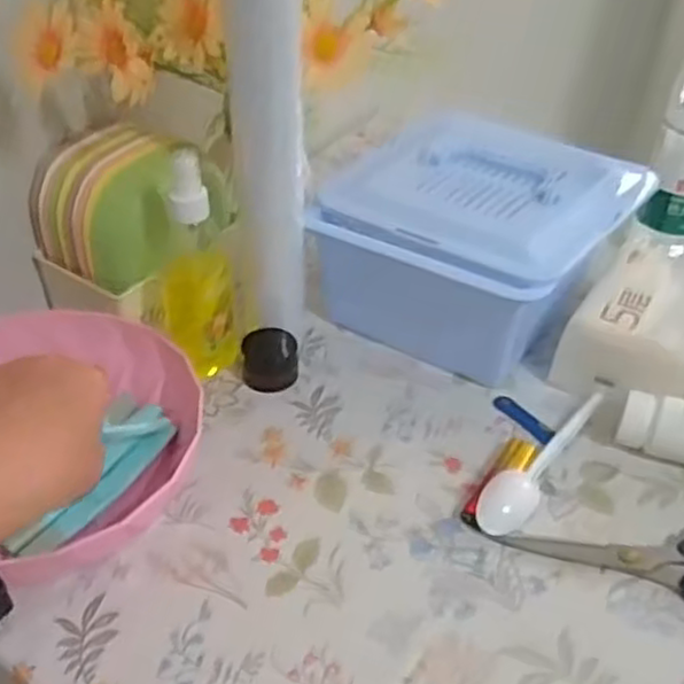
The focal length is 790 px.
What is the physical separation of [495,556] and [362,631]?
4.04 inches

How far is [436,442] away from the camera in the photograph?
0.59 metres

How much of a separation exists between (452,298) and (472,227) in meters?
0.08

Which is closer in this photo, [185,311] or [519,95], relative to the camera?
[185,311]

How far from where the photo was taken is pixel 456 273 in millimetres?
577

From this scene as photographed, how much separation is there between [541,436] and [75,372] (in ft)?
1.10

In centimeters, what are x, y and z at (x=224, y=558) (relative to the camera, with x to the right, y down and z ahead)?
(-7.6, 14.0, 49.7)

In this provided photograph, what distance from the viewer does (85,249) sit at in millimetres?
621

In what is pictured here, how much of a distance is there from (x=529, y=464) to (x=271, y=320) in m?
0.23

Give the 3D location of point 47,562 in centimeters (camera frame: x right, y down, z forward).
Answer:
(-17.2, 12.9, 43.7)

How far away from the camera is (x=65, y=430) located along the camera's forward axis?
39.5cm

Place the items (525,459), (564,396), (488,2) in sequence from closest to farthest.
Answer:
(525,459) < (564,396) < (488,2)

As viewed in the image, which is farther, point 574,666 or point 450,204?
point 450,204

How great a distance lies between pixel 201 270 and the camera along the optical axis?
0.60 meters

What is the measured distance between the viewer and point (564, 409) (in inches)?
24.41

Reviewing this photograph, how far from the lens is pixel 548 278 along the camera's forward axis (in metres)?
0.56

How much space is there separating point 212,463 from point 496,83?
122.6 cm

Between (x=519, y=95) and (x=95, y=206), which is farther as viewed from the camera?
(x=519, y=95)

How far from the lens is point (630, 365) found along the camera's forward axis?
0.60 meters

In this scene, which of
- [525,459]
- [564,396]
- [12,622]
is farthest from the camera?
[564,396]

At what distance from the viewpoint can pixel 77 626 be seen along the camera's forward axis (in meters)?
0.45

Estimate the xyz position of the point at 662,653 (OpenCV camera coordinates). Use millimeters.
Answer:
(177, 175, 464)

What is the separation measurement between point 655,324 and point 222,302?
0.31 metres
